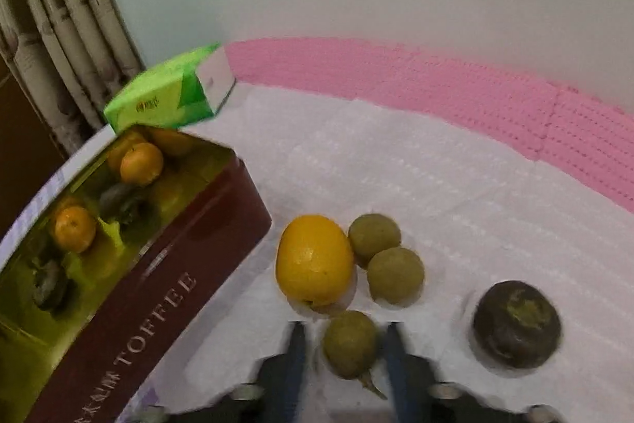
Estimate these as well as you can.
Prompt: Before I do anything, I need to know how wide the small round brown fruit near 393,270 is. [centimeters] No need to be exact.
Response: 2 cm

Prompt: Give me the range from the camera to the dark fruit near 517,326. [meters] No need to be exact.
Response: Estimated at 0.10 m.

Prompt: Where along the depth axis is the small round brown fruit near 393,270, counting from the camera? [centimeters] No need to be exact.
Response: Approximately 13 cm.

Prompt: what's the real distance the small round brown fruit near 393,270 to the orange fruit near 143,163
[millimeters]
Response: Around 216 mm.

